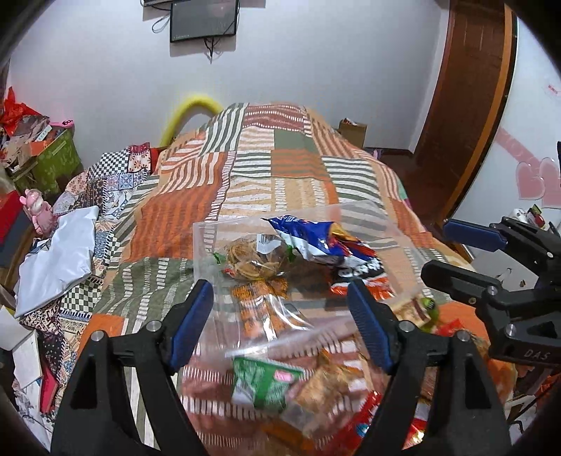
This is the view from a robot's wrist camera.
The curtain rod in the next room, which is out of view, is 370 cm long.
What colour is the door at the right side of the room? Dark brown
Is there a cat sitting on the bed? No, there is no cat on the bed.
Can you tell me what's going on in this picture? A black robotic gripper with blue parts reaches over a bed covered in patterned cloth, where a clear plastic bin and several colourful packets are lying.
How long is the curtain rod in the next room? The curtain rod in the next room is 370 cm long.
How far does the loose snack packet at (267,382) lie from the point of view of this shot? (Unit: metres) Around 0.140 m.
